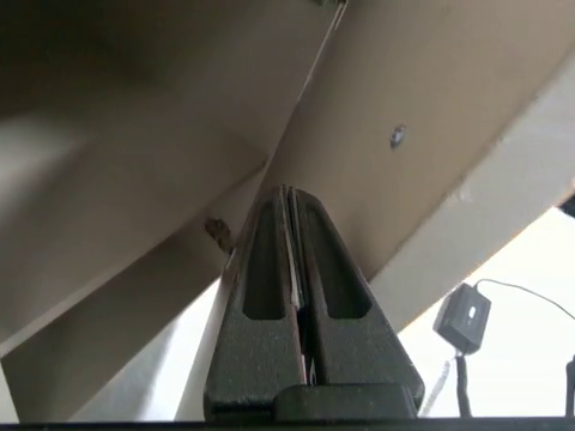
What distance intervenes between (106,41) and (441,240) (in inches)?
21.86

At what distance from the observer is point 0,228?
28.7 centimetres

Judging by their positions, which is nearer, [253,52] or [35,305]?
[35,305]

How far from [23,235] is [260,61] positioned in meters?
0.296

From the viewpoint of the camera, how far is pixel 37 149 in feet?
1.173

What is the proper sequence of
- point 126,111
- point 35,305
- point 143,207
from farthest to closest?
point 126,111
point 143,207
point 35,305

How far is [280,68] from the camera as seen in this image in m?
0.434

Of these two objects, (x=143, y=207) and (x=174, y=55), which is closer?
(x=143, y=207)

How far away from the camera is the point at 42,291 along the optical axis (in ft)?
0.941

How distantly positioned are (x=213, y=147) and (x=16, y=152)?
0.208m

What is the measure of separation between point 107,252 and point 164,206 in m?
0.076

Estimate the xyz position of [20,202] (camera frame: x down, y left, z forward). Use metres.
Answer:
(-0.011, 0.222, 0.309)

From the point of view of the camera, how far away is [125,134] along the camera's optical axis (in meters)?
0.419

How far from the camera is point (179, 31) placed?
1.508 ft

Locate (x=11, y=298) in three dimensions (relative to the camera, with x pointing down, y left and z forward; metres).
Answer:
(0.062, 0.207, 0.277)

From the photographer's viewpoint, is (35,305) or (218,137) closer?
(35,305)

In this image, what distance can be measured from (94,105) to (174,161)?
0.116 meters

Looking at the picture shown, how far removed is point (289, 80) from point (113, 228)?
248 millimetres

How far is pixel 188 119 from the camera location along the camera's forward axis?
0.486 meters

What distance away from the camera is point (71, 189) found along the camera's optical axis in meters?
0.339

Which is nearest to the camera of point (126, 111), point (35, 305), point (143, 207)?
point (35, 305)

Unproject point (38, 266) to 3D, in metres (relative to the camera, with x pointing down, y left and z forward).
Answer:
(0.040, 0.195, 0.293)

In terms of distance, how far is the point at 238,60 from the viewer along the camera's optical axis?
1.459 feet
